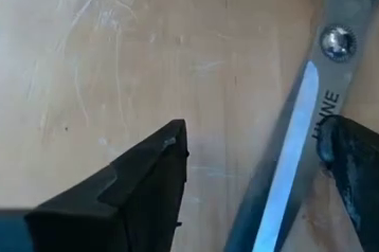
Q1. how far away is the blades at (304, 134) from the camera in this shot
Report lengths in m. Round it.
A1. 0.10 m

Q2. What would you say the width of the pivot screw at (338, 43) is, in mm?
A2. 11 mm

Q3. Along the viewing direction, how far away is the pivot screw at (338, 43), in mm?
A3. 101 mm

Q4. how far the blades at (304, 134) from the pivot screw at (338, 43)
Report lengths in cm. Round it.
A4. 3 cm

